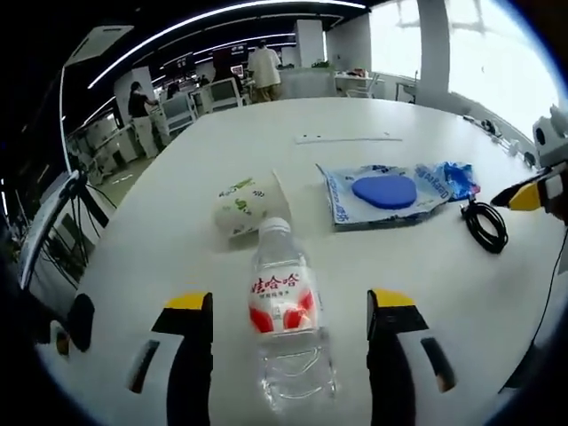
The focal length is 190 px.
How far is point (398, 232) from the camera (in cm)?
20.6
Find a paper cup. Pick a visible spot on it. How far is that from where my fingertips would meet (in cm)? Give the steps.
Where the fingertips would meet: pixel (286, 282), depth: about 12.4 cm
Paper cup: pixel (253, 200), depth: about 19.2 cm
Forward = object depth - fingertip depth = 19.2 - 12.4 = 6.8 cm
Right of the fingertips: about -3.6 cm
Down from the fingertips: about -6.2 cm
Distance = sqrt(forward^2 + right^2 + down^2) = sqrt(6.8^2 + (-3.6)^2 + (-6.2)^2) = 9.9 cm
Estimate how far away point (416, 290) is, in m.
0.149
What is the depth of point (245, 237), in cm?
22.5
